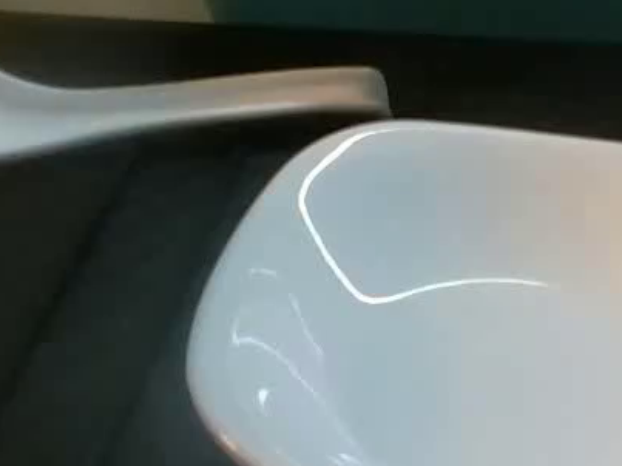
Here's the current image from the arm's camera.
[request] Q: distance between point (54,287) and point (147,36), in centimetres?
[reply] 10.9 cm
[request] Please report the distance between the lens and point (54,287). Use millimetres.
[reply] 349 mm
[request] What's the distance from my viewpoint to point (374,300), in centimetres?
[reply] 33.0 cm
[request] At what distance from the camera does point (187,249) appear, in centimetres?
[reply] 35.9 cm
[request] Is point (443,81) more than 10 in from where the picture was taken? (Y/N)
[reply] Y
